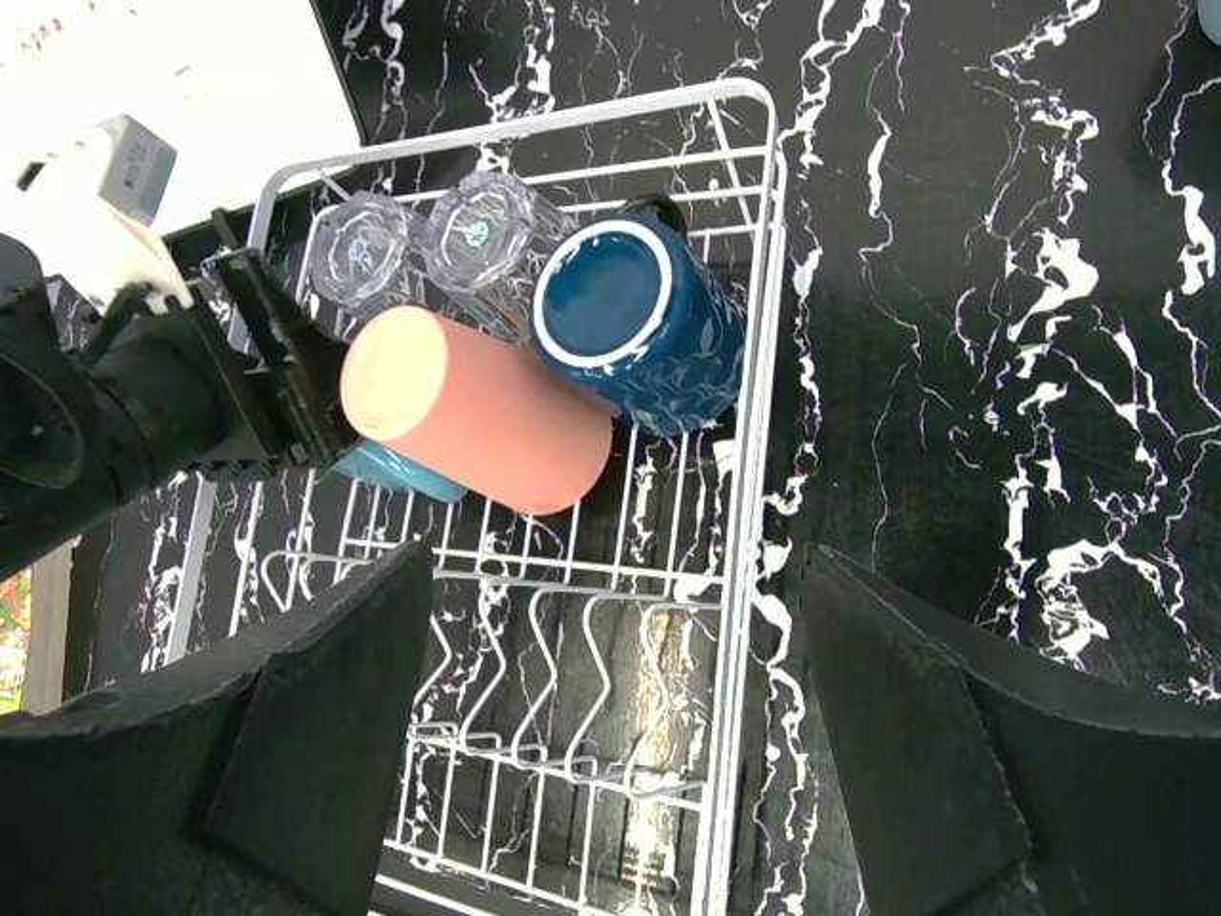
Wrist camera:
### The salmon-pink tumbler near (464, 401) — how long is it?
I'd guess 14.3 centimeters.

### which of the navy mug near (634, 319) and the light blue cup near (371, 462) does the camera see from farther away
The light blue cup, I'd say.

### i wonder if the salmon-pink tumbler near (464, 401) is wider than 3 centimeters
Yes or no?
Yes.

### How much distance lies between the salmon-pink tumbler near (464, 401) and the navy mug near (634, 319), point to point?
It's about 8.1 centimeters.

